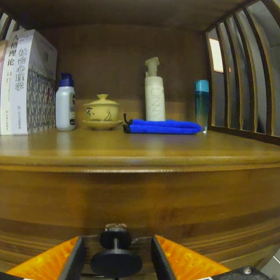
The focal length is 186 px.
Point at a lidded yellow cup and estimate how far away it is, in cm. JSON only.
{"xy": [101, 112], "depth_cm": 34.5}
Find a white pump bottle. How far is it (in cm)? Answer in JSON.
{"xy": [154, 91], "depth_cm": 37.1}
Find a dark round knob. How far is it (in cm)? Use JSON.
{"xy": [116, 259], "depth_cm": 11.2}
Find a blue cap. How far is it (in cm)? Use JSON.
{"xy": [66, 80], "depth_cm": 33.2}
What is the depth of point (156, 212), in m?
0.142
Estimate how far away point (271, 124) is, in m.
0.229
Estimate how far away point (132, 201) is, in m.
0.138
